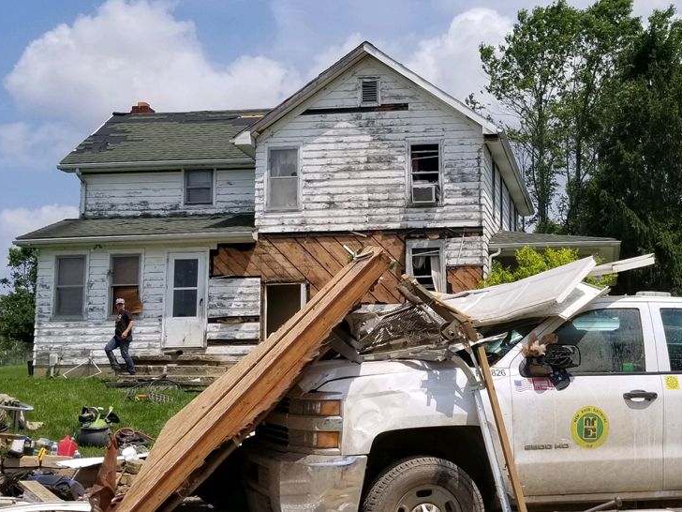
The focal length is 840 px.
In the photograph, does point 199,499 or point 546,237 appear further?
point 546,237

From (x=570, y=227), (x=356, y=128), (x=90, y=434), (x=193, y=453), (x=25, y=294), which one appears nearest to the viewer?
(x=193, y=453)

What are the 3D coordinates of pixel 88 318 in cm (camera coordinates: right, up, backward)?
(-581, -144, -1958)

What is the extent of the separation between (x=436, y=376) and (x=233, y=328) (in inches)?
556

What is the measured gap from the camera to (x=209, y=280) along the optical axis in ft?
62.9

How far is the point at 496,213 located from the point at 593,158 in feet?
60.6

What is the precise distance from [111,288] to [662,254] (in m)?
16.0

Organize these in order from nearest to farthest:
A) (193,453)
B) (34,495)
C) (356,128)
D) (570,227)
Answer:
1. (193,453)
2. (34,495)
3. (356,128)
4. (570,227)

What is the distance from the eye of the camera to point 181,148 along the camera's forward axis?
2162 centimetres

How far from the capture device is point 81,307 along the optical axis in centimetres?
1967

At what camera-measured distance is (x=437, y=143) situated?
1859 cm

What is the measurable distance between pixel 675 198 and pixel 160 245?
1623cm

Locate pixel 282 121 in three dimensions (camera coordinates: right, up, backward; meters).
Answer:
(-1.34, 3.08, -19.26)

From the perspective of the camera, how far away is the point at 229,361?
1825cm

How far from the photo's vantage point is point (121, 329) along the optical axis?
17390 millimetres

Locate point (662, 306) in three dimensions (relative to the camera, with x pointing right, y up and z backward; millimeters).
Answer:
(2261, -352, -5772)

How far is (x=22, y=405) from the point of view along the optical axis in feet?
33.8

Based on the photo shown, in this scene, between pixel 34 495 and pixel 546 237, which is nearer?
pixel 34 495

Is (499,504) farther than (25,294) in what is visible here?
No

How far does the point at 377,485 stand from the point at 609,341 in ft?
6.21

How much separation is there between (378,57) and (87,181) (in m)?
8.19

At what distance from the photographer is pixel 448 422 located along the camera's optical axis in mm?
5223

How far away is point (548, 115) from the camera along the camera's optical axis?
39488 millimetres
